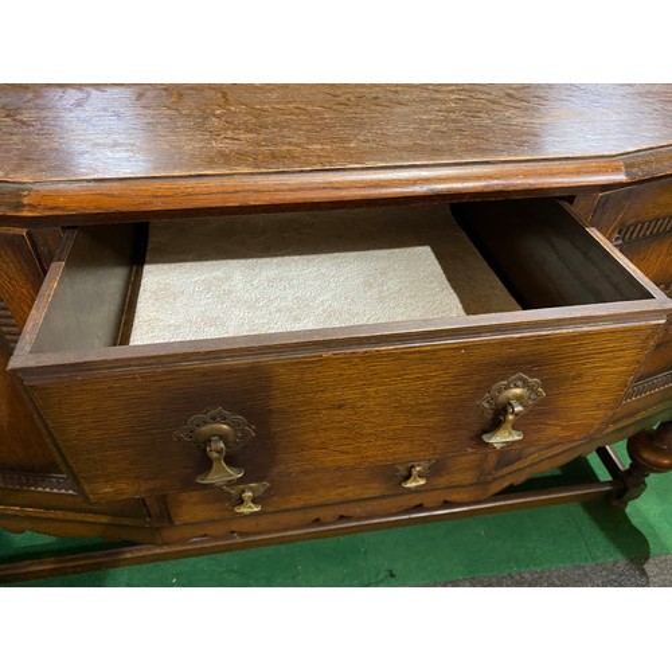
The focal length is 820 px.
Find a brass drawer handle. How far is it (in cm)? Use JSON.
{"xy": [218, 442], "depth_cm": 79.7}
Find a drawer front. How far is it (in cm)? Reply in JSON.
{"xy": [333, 409], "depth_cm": 80.3}
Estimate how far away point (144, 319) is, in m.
0.976
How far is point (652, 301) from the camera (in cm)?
78.6
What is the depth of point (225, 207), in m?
0.807
